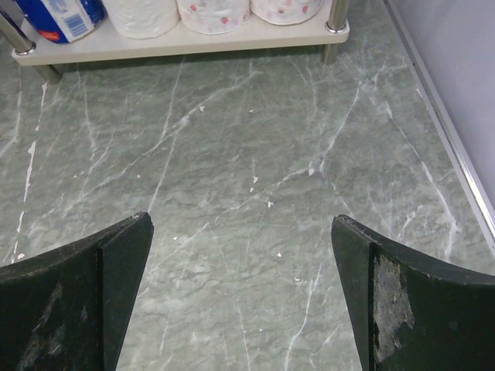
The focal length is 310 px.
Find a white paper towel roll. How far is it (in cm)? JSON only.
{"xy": [136, 18], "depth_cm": 41.6}
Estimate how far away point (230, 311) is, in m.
0.353
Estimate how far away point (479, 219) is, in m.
0.386
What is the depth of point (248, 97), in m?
0.476
